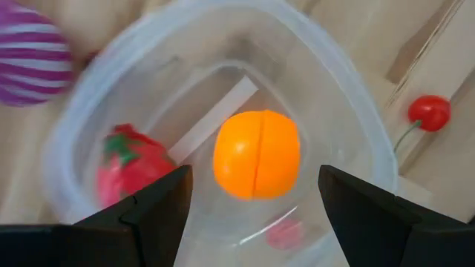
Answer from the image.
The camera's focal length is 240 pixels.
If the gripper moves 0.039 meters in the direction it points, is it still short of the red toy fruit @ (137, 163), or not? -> No.
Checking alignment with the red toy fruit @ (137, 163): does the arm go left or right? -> Left.
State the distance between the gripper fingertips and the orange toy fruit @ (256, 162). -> Approx. 1.0 centimeters.
